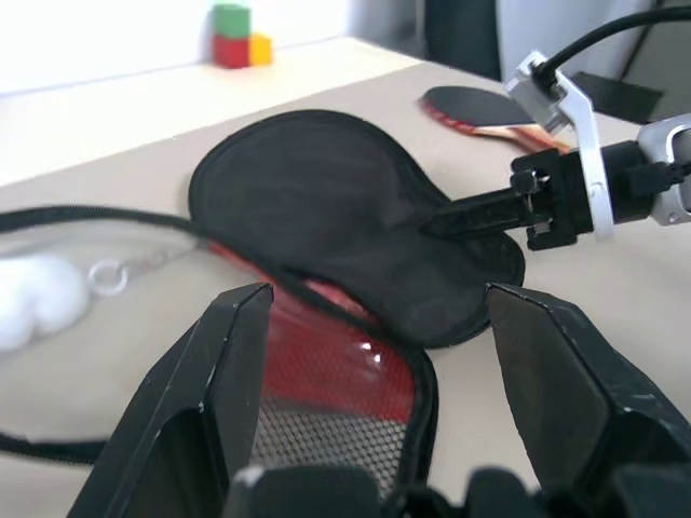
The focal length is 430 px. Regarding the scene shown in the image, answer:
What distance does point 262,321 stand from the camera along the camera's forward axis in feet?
0.301

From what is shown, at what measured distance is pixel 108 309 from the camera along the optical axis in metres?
0.259

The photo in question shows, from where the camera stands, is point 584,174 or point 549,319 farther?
point 584,174

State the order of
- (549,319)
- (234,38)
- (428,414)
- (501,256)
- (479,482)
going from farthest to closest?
1. (234,38)
2. (501,256)
3. (428,414)
4. (549,319)
5. (479,482)

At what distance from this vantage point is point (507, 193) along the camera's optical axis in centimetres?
29.0

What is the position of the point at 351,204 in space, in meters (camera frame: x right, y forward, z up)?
(0.005, 0.364, 0.050)

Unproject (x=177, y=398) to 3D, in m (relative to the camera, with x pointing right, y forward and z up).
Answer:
(-0.024, 0.061, -0.019)

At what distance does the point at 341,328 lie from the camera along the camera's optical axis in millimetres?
263

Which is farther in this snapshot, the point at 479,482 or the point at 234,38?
the point at 234,38

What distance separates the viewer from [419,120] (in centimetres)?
58.5

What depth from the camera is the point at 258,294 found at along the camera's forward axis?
9.0 cm

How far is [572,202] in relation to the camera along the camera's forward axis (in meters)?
0.266

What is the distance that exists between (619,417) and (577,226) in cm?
24.0

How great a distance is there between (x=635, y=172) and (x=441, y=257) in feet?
0.435

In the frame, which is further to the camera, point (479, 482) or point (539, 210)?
point (539, 210)

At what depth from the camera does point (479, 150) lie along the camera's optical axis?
1.708 ft

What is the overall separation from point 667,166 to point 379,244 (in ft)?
0.605

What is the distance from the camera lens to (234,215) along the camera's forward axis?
13.28 inches

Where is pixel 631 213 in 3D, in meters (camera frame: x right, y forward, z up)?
(0.175, 0.259, 0.031)

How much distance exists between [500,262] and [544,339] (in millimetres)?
266

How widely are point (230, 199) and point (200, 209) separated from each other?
0.027 m

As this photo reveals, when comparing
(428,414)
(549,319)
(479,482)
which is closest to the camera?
(479,482)

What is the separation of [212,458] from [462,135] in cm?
55.7
